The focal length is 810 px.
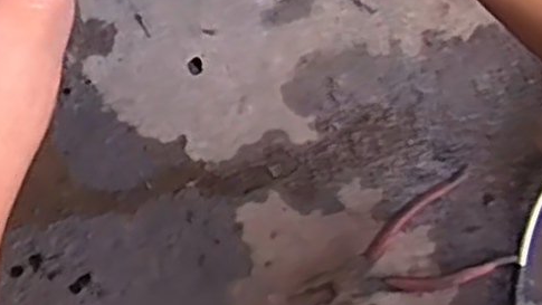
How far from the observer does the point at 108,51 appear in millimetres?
770

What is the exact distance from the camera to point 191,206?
2.460 feet

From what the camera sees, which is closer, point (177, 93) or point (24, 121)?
point (24, 121)

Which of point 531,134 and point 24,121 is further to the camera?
point 531,134

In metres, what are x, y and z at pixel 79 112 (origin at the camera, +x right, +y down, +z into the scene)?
(-0.176, -0.037, 0.755)

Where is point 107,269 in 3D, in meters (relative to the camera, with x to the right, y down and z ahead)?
(-0.146, 0.105, 0.730)

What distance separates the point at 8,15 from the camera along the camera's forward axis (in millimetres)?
165

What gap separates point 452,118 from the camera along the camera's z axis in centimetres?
74.6

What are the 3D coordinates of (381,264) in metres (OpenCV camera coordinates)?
(0.100, 0.101, 0.729)

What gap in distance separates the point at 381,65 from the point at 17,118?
2.040 ft

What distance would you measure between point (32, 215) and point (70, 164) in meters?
0.056

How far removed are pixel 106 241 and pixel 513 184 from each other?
1.224 ft

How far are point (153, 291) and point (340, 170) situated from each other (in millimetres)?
203

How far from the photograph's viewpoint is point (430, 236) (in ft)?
2.386

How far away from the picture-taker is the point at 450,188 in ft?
2.413

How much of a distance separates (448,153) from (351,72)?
121 millimetres

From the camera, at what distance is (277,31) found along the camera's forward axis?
778mm

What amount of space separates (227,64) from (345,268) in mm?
223

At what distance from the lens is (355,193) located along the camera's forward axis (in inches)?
29.32

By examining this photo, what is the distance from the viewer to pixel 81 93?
75.8 centimetres
